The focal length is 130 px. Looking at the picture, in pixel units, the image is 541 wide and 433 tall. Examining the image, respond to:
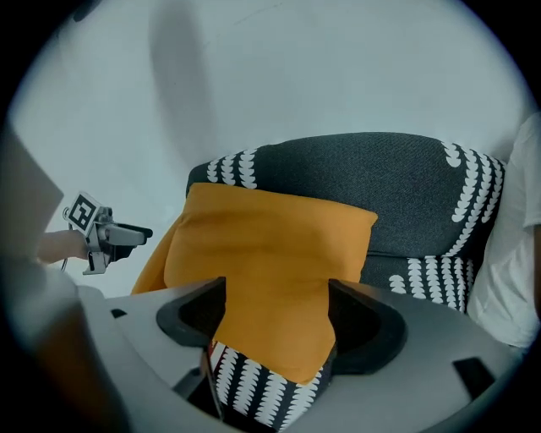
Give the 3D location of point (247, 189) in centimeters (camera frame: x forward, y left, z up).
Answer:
(29.1, 5.7, 6.3)

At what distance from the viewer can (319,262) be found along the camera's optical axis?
7.89 inches

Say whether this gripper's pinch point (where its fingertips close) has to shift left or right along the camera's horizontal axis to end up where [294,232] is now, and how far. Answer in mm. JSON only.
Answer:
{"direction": "right", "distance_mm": 48}

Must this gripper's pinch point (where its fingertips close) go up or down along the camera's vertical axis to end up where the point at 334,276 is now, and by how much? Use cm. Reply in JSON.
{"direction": "down", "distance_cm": 4.7}

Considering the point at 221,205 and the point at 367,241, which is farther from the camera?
the point at 221,205

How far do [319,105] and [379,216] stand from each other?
0.26m

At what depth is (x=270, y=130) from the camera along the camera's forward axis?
265mm

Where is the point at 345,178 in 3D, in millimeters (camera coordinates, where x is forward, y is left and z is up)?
(220, -141, 73)

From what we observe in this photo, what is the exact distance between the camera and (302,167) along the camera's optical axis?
0.25 m

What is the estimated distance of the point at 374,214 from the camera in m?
0.22

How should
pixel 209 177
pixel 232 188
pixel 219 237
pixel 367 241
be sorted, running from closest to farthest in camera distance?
pixel 367 241, pixel 219 237, pixel 232 188, pixel 209 177

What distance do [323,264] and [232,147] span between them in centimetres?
36.4

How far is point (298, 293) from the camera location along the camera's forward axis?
191mm

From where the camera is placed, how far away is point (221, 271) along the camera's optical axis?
23.5cm

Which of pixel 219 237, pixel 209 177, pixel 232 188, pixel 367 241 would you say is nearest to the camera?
pixel 367 241

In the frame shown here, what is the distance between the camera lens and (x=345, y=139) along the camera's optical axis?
20.5 centimetres

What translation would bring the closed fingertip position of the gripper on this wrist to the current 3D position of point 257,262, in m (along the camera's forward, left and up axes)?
(0.117, 0.019, -0.031)

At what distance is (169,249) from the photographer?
0.34 metres

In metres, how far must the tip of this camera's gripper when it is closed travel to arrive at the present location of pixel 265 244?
0.12

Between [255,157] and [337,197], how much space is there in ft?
0.67

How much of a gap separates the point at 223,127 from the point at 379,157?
369 millimetres

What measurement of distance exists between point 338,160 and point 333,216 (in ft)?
0.35

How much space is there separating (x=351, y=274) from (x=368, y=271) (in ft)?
0.52

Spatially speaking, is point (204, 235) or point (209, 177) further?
point (209, 177)

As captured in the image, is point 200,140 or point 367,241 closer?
point 367,241

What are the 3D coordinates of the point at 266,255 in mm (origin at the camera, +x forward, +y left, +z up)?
(224, 9, -72)

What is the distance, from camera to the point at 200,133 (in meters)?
0.32
